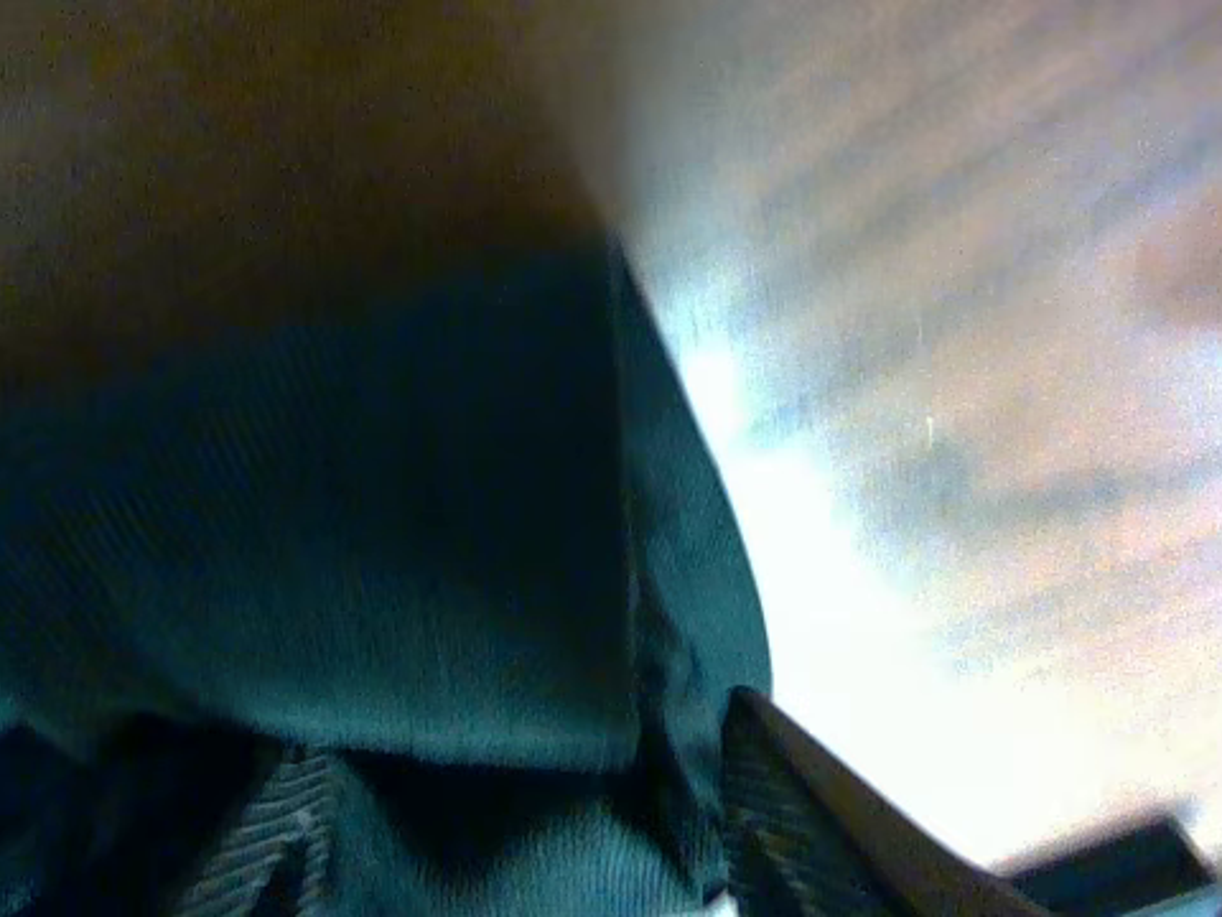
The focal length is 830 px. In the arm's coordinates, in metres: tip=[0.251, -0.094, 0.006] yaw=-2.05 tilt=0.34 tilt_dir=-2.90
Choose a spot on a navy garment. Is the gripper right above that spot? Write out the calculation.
Navy garment: pixel (362, 538)
Spot straight below the gripper: (479, 614)
Offset right in the image ~ -0.014 m
Offset up in the image ~ 0.027 m
Image right, in the arm's axes = (cos(yaw), sin(yaw)) = (cos(-2.05), sin(-2.05)) = (-0.461, -0.887)
Image up, in the arm's axes = (-sin(yaw), cos(yaw)) = (0.887, -0.461)
Move = offset right * image right + offset up * image up = -0.014 * (-0.461, -0.887) + 0.027 * (0.887, -0.461) = (0.030, 0.000) m
Goal = tip + move = (0.251, -0.094) + (0.030, 0.000) = (0.281, -0.094) m
Distance to move = sqrt(0.030**2 + 0.000**2) = 0.030 m
Lined up (within 0.02 m)? 0.030 >= 0.02, so no
